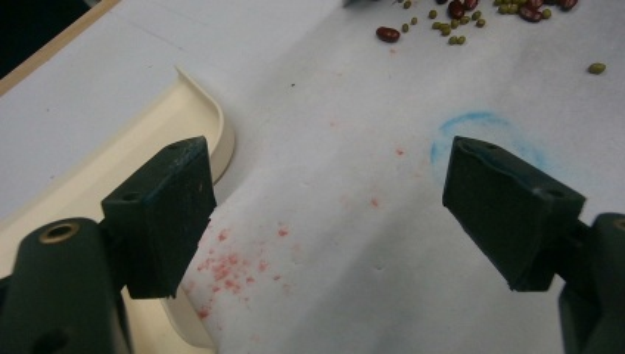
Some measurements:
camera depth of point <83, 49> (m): 0.31
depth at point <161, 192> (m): 0.08
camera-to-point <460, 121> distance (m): 0.16
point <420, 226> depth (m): 0.14
